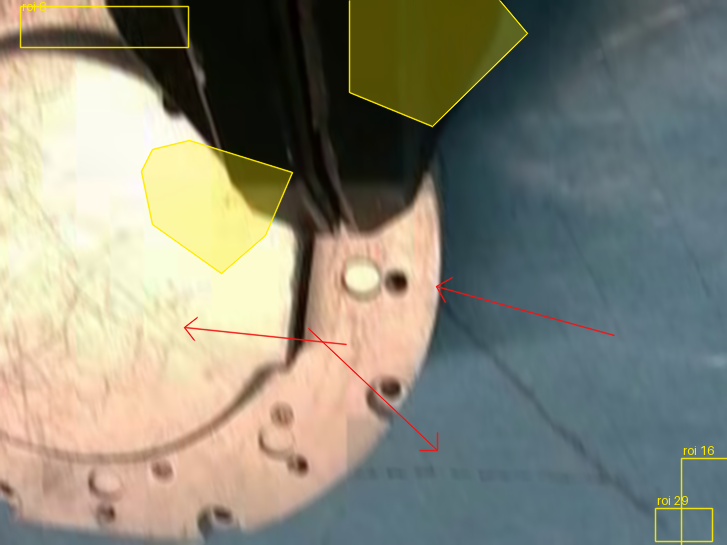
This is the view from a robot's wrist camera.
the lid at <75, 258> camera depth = 11 centimeters.
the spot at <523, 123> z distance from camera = 13 centimeters.
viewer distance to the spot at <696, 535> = 15 centimeters.
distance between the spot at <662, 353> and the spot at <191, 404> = 7 centimeters.
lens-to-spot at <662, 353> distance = 13 centimeters.
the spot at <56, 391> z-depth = 12 centimeters.
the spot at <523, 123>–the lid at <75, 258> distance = 7 centimeters.
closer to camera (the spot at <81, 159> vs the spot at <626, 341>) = The spot at <81, 159>.
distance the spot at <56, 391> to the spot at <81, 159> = 3 centimeters.
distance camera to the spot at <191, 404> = 12 centimeters.
